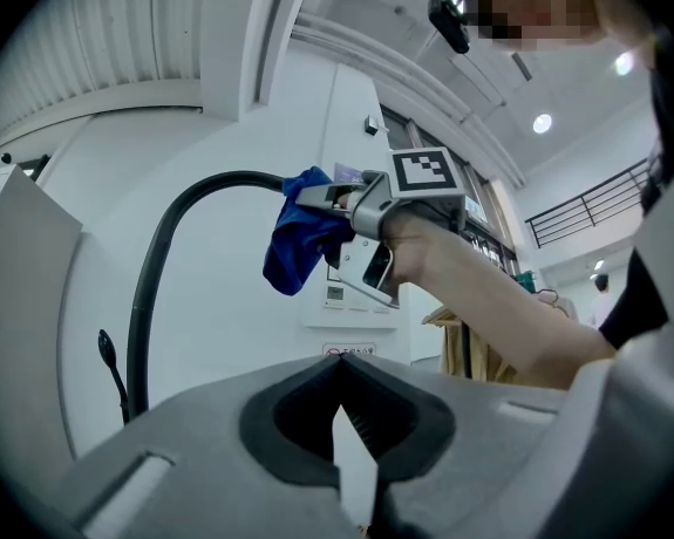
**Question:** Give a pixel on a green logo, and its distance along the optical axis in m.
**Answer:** not in this picture

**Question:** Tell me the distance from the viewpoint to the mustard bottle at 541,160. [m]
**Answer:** can't see any mustard bottle

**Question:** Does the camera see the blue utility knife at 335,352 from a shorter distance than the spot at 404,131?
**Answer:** blue utility knife not found

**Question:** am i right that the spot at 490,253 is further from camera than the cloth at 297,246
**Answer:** yes

